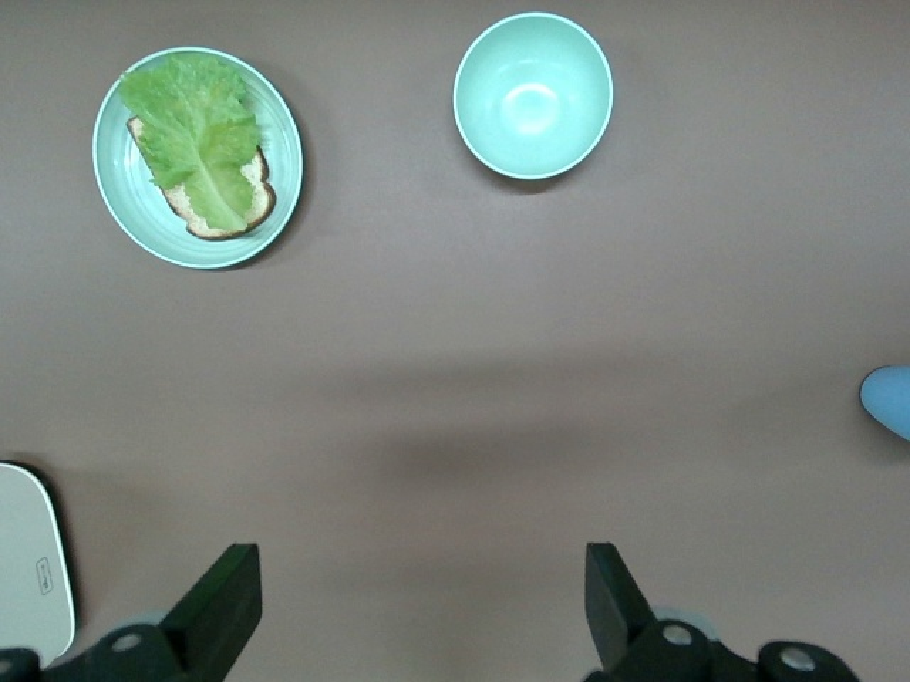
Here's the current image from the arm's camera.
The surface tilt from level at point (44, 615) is 10 deg.
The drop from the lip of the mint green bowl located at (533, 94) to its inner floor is 4.4 cm.
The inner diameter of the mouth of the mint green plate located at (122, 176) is 18.5 cm.
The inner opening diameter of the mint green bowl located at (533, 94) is 12.5 cm.
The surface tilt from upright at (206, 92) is 79 deg.
